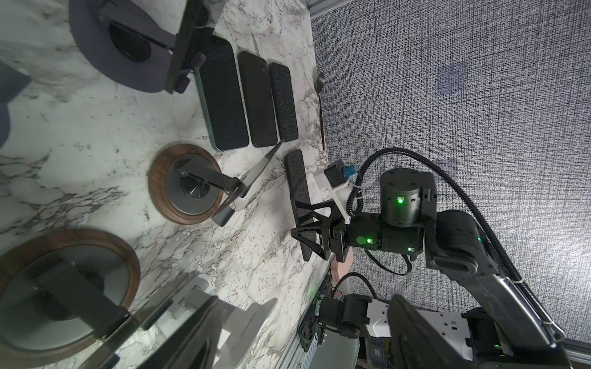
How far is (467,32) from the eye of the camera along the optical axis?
50.9 cm

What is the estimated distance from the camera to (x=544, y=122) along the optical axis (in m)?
0.495

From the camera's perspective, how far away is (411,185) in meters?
0.267

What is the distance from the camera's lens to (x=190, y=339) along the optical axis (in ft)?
0.217

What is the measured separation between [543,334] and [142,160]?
1.821ft

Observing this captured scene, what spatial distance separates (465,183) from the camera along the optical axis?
0.601 metres

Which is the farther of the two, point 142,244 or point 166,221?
point 166,221

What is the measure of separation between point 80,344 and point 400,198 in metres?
0.336

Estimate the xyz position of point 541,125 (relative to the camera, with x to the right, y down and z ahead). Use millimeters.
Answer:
(577, -146, 499)

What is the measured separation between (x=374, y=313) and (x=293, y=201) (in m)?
0.309

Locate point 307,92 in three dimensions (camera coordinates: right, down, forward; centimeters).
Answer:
(1.0, -24.6, 55.9)

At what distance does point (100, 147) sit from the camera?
185 mm

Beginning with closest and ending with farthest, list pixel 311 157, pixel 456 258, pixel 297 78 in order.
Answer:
pixel 456 258 < pixel 297 78 < pixel 311 157

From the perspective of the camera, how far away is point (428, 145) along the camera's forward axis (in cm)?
61.4

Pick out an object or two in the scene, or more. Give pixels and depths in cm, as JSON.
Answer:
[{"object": "grey phone stand", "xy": [191, 184], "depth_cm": 24.7}, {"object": "held phone", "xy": [295, 172], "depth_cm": 48.0}]

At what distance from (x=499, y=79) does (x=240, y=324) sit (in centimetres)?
72.9

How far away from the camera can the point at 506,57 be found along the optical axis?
0.492 meters

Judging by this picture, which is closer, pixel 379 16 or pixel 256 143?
pixel 256 143
